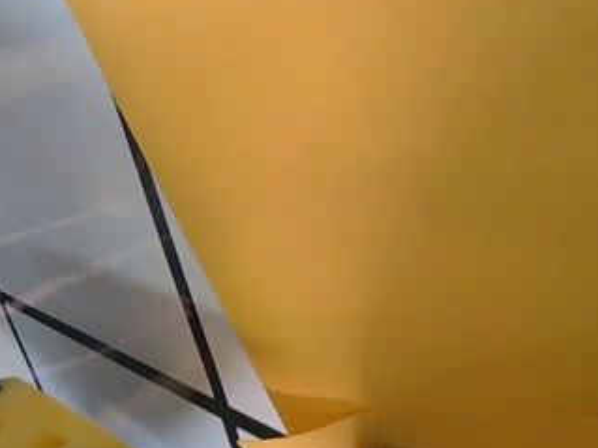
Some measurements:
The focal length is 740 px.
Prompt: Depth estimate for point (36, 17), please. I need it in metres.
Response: 0.113 metres.

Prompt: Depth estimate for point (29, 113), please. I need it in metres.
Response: 0.130 metres.

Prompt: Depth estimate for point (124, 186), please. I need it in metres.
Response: 0.114 metres.

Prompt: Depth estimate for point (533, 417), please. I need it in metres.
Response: 0.069 metres.

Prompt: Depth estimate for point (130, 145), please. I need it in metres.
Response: 0.108 metres.

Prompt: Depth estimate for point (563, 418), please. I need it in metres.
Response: 0.066 metres.

